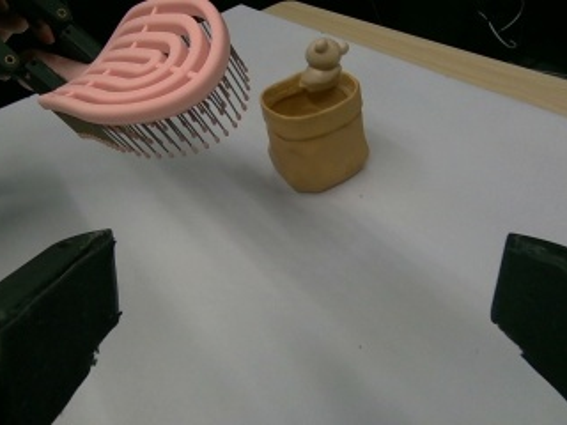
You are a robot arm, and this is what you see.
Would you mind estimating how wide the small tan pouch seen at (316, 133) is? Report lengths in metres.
Around 0.073 metres, I'd say.
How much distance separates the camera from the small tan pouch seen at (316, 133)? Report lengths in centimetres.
28.1 centimetres from the camera.
